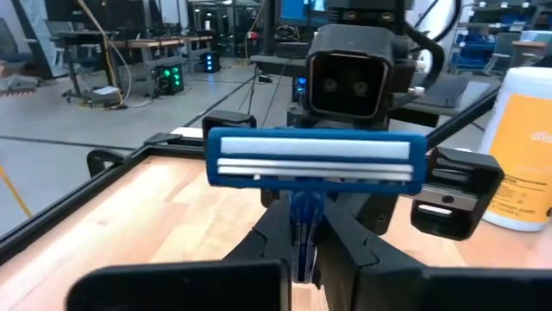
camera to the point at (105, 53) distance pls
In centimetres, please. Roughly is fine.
381 cm
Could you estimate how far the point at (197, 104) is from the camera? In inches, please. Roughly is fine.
158 in
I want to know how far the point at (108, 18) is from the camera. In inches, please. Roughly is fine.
145 in
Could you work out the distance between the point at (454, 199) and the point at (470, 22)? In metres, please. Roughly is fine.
6.40 m
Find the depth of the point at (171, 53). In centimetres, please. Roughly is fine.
498 cm
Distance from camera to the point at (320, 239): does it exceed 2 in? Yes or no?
yes
